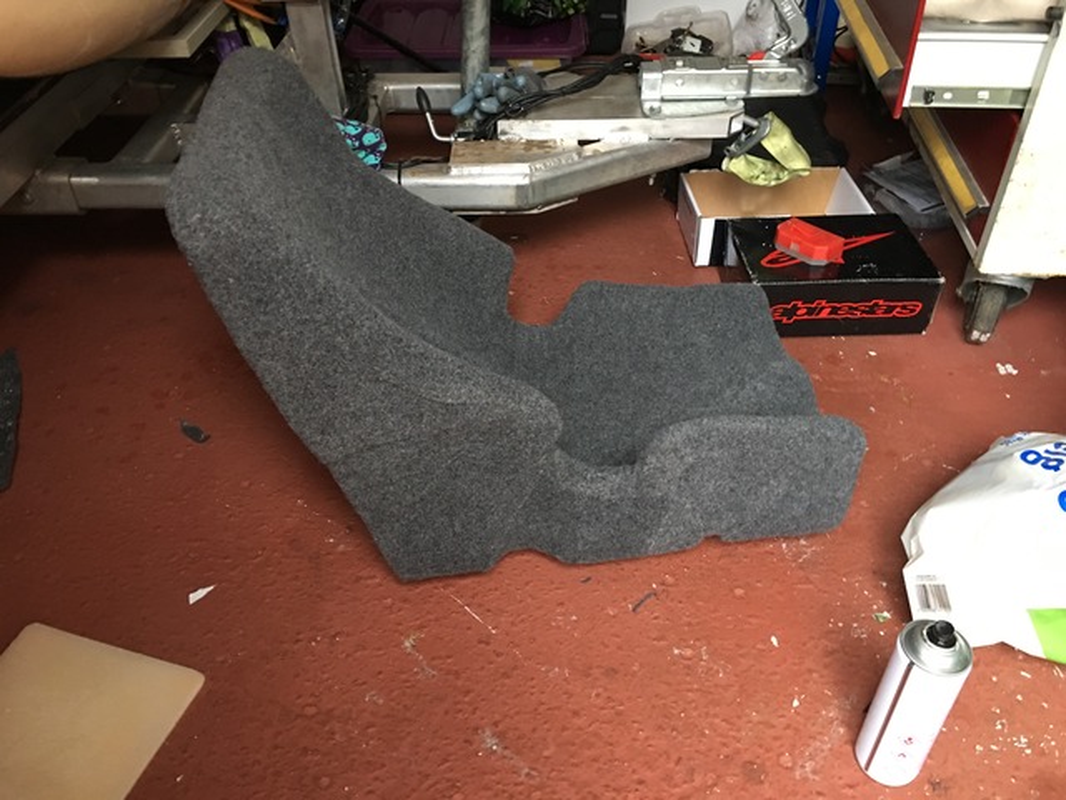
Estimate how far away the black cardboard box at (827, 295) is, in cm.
165.9
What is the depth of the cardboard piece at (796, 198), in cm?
185.1
